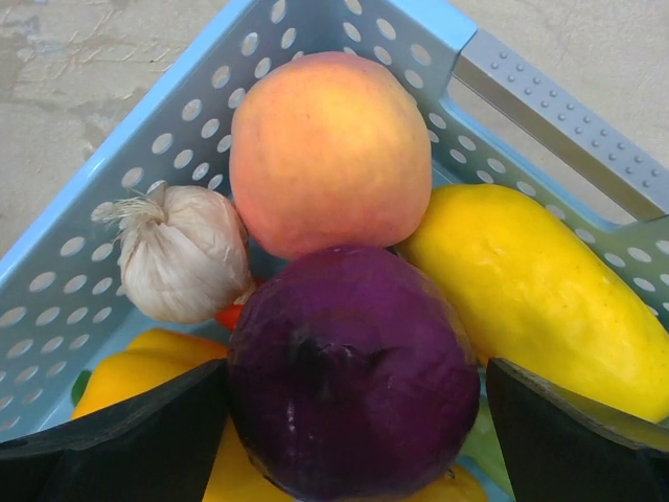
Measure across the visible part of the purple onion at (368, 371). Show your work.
Physical span ≈ 6.6 cm
Endpoints: (228, 379), (477, 366)
Apparent span = √((477 - 228)² + (379 - 366)²) = 249 px
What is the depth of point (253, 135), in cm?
14.1
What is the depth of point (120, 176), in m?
0.142
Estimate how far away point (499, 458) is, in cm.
16.6
